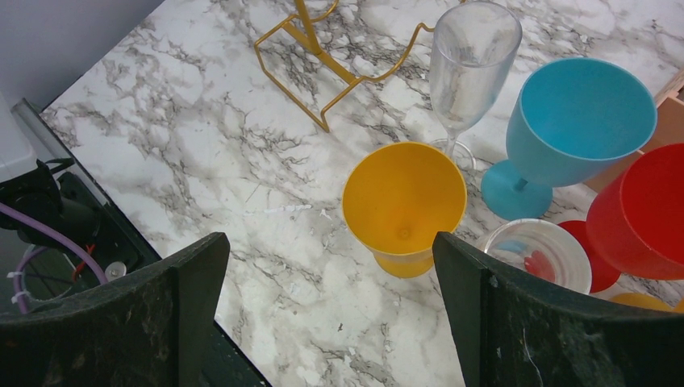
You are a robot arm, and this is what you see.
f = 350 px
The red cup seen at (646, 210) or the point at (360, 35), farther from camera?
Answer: the point at (360, 35)
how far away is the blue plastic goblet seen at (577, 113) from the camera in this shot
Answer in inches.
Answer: 11.1 inches
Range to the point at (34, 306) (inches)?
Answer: 17.5 inches
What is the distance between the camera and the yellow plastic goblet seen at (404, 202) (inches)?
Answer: 12.5 inches
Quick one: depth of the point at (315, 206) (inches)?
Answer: 16.8 inches
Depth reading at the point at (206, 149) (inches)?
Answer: 19.0 inches
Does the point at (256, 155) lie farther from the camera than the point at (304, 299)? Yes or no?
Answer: yes
